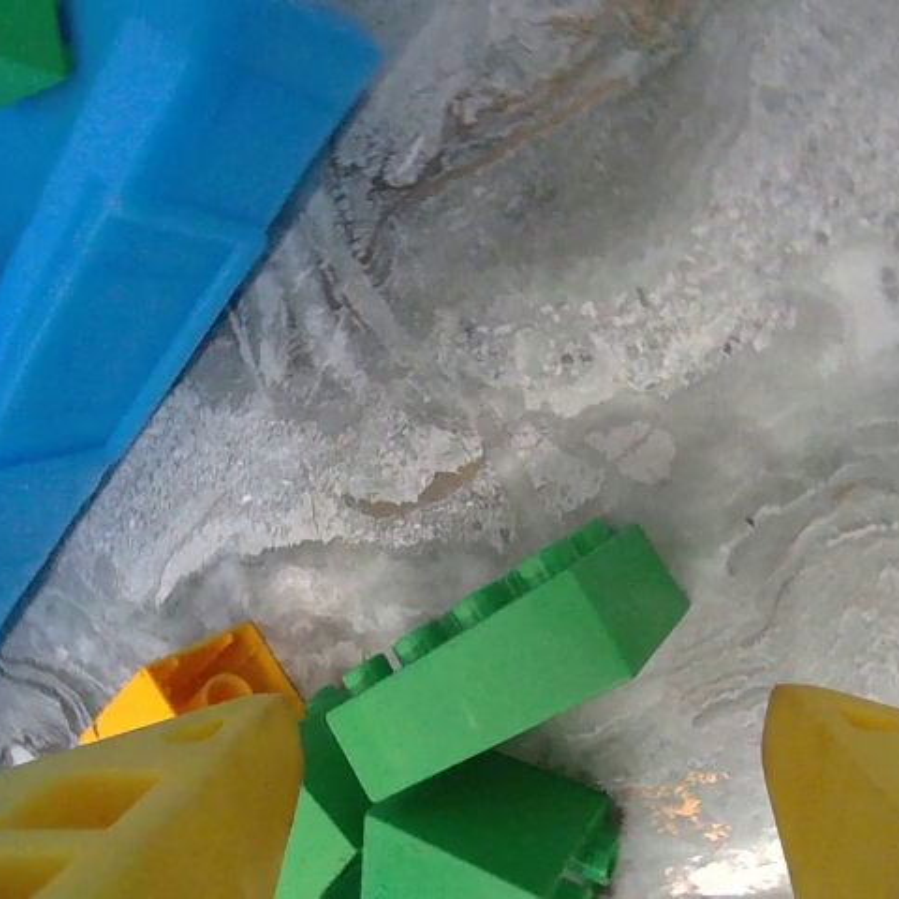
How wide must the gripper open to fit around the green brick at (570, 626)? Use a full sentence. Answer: For the green brick at (570, 626), the width is 0.9 inches.
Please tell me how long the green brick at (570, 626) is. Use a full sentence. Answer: The length of the green brick at (570, 626) is about 2.7 inches.
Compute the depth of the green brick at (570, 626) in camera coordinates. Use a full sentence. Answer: From where the picture was taken, the green brick at (570, 626) is about 4.4 inches away.
